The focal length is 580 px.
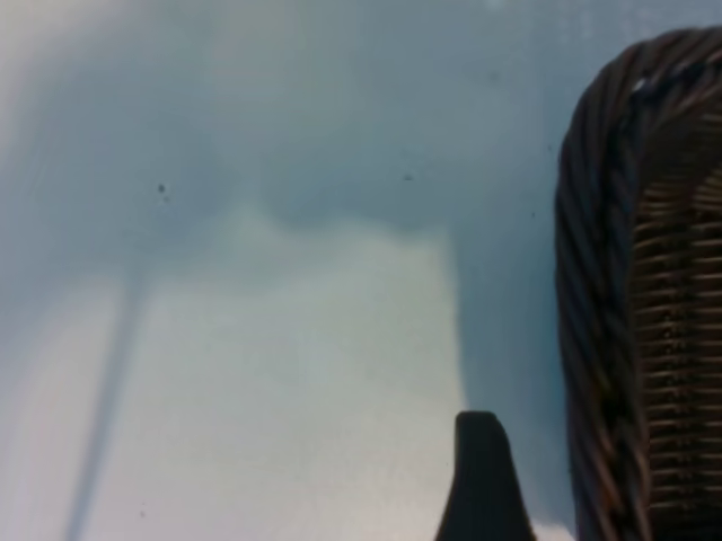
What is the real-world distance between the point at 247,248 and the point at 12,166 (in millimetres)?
89

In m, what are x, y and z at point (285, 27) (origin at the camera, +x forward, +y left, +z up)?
(0.209, 0.029, 0.081)

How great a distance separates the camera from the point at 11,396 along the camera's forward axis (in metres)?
0.218

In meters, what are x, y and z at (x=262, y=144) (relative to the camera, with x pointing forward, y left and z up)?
(0.211, 0.038, 0.040)

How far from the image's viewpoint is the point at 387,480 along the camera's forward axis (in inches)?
8.72

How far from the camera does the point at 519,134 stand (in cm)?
21.3

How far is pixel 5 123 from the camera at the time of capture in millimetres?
211

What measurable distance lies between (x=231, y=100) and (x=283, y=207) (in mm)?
43

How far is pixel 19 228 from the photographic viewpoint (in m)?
0.215

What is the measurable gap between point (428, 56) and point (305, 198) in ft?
0.222

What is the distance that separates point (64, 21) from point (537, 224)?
0.612ft

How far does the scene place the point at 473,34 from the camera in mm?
211

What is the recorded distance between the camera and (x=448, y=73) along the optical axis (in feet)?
0.692

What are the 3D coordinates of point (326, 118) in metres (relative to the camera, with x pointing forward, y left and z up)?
(0.210, 0.015, 0.049)

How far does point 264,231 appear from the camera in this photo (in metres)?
0.213

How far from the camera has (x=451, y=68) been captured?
211mm

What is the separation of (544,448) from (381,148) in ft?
0.429

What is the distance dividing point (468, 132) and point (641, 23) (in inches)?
2.91
